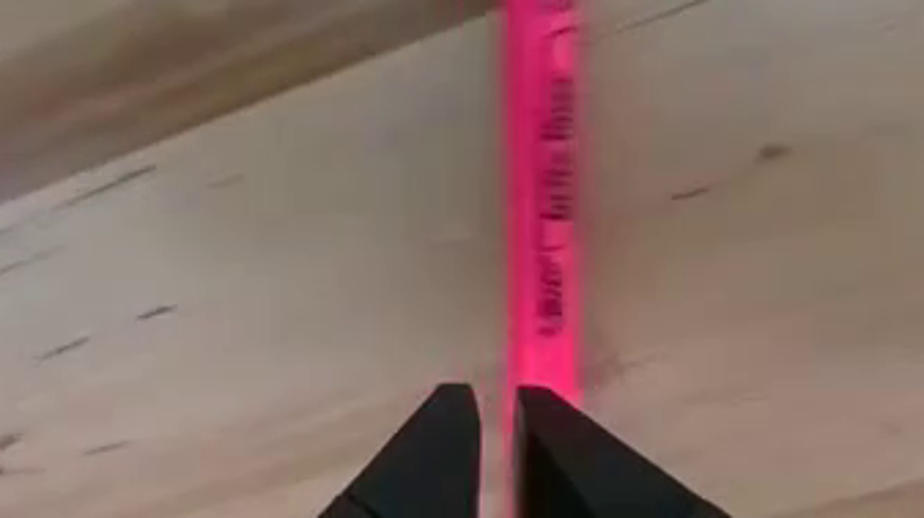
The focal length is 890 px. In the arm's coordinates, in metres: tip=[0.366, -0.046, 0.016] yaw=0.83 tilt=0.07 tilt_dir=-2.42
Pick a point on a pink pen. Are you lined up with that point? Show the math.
Pink pen: at (544, 135)
Going straight down, the gripper lands at: (506, 353)
Error right in the image ≈ 0.004 m
Error up in the image ≈ 0.032 m
Image right, in the arm's axes = (cos(yaw), sin(yaw)) = (cos(0.83), sin(0.83)) = (0.675, 0.738)
Image up, in the arm's axes = (-sin(yaw), cos(yaw)) = (-0.738, 0.675)
Move = error right × image right + error up × image up = 0.004 × (0.675, 0.738) + 0.032 × (-0.738, 0.675) = (-0.021, 0.025) m
New position = tip + move = (0.366, -0.046) + (-0.021, 0.025) = (0.345, -0.021) m
Length of the move = √((-0.021)² + 0.025²) = 0.033 m
Lined up (within 0.02 m)? 0.033 ≥ 0.02, so no
